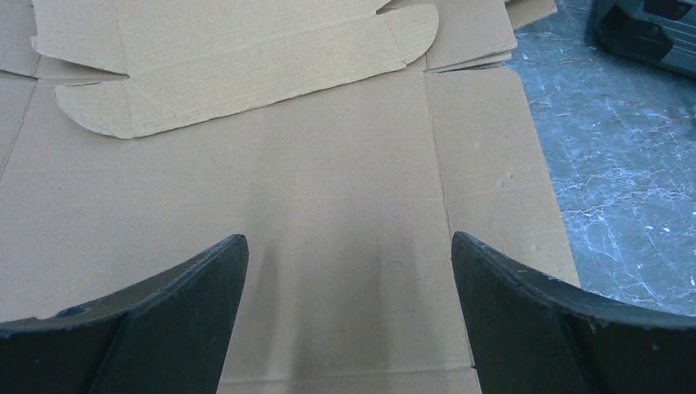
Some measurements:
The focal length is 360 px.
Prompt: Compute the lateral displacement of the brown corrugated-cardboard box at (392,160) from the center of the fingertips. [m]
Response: Right by 0.026 m.

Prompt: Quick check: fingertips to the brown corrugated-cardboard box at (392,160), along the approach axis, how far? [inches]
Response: 2.8 in.

